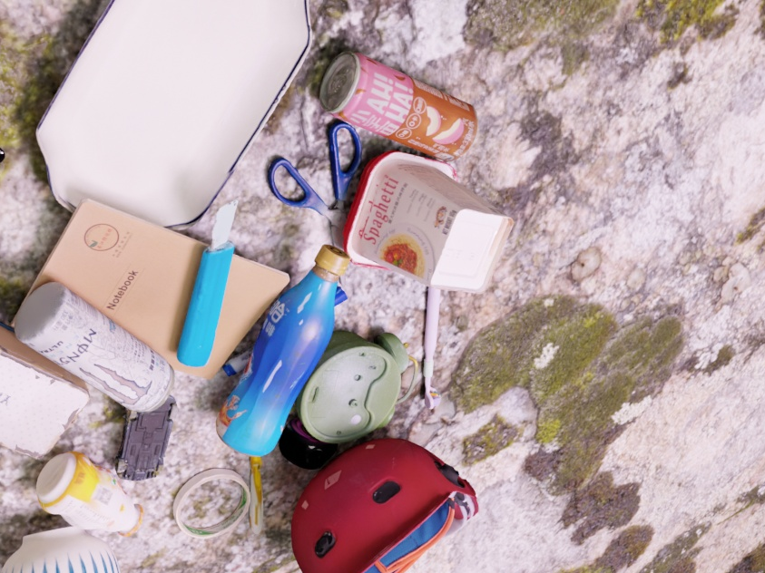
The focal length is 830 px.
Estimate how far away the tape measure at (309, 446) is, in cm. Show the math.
Opposite edges: (282, 432), (327, 462)
Real span across the view ~ 5.9 cm
Span in pixels = sqrt((327 - 282)**2 + (462 - 432)**2) = 54 px
Distance from the camera = focal length * real span / span in pixels = 830 * 5.9 / 54 = 90.7 cm
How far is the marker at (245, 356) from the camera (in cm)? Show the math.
Opposite edges: (224, 372), (344, 291)
Real span across the view ~ 14.7 cm
Span in pixels = sqrt((344 - 224)**2 + (372 - 291)**2) = 145 px
Distance from the camera = focal length * real span / span in pixels = 830 * 14.7 / 145 = 84.1 cm
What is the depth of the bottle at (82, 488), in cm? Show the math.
Opposite edges: (41, 470), (139, 525)
Real span across the view ~ 11.0 cm
Span in pixels = sqrt((139 - 41)**2 + (525 - 470)**2) = 112 px
Distance from the camera = focal length * real span / span in pixels = 830 * 11.0 / 112 = 81.5 cm
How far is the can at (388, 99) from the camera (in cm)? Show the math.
Opposite edges: (324, 74), (472, 142)
Real span across the view ~ 14.8 cm
Span in pixels = sqrt((472 - 324)**2 + (142 - 74)**2) = 163 px
Distance from the camera = focal length * real span / span in pixels = 830 * 14.8 / 163 = 75.4 cm
